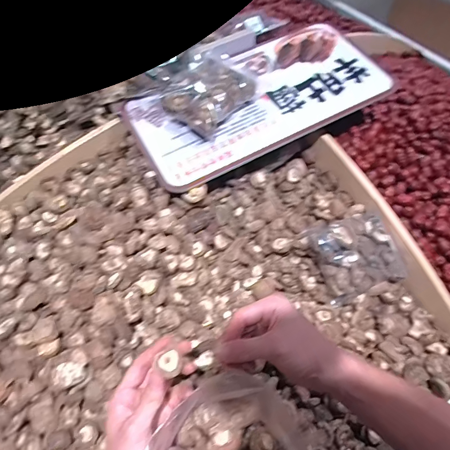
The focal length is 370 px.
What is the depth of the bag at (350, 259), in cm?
64.1
